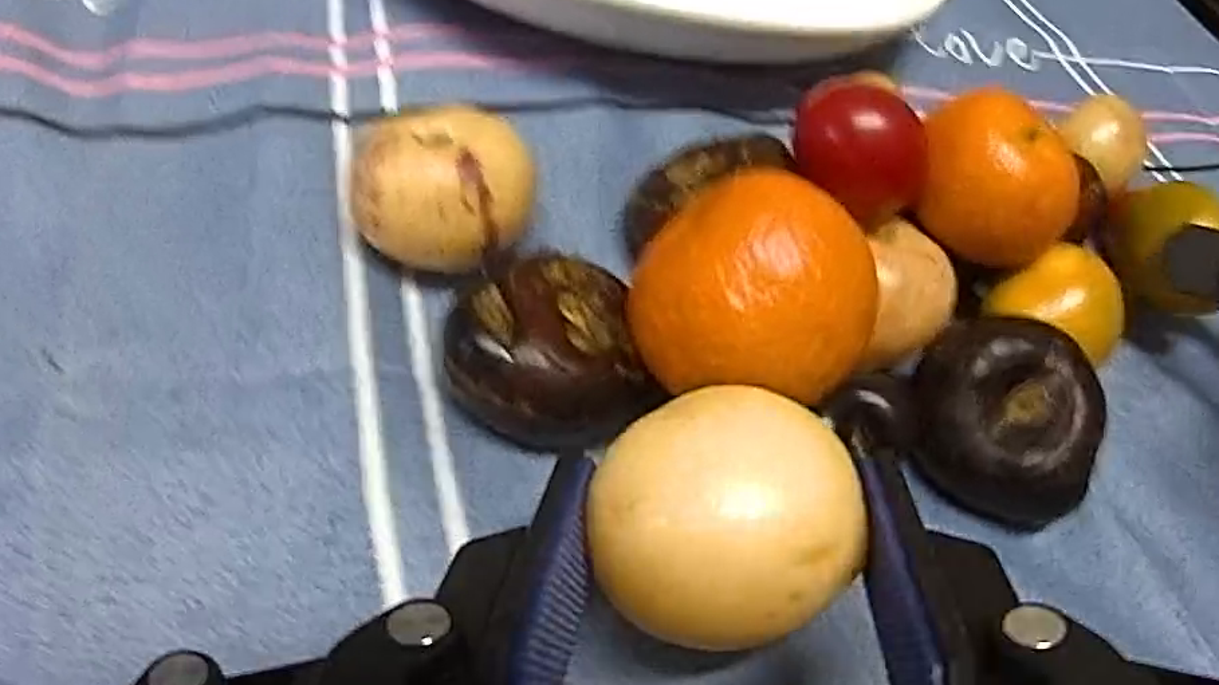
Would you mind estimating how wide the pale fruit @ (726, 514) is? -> about 4.0 cm
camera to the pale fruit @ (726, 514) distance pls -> about 10.1 cm
